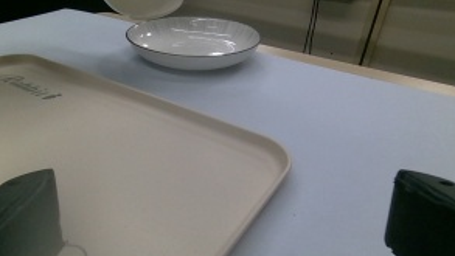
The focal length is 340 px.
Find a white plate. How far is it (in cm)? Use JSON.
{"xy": [191, 44], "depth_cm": 49.5}
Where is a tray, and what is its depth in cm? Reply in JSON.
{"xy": [171, 177], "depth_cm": 25.6}
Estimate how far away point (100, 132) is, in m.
0.302
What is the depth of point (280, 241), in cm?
21.2
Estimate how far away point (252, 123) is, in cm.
32.7
